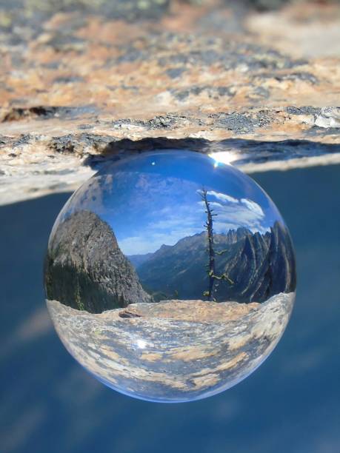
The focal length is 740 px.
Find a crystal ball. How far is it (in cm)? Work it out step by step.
Pixel: (169, 276)
Opposite edges: (113, 163), (224, 389)
Apparent size = √((224 − 113)² + (389 − 163)²) = 252 px
True size ≈ 8.0 cm
Depth = focal length × true size / apparent size = 740 × 8.0 / 252 = 23.5 cm
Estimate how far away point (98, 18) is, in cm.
17.1
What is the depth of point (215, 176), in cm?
23.3
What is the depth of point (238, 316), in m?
0.235
